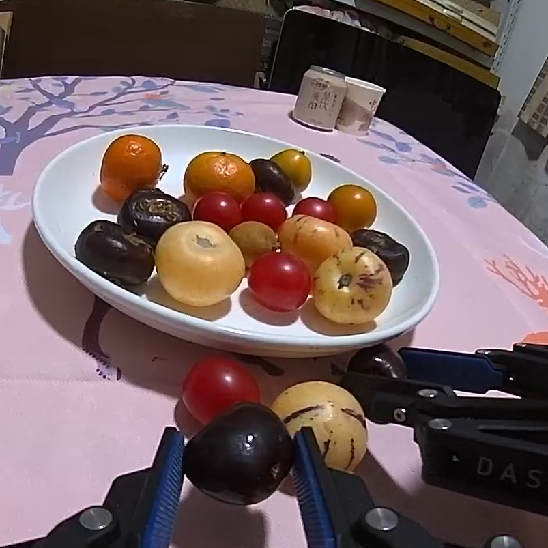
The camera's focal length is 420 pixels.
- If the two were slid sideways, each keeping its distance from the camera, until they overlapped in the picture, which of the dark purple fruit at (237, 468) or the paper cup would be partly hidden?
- the paper cup
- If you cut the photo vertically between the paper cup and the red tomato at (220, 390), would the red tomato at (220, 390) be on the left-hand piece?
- yes
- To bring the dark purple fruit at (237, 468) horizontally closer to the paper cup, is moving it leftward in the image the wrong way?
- yes
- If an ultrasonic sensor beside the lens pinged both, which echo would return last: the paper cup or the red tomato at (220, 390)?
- the paper cup
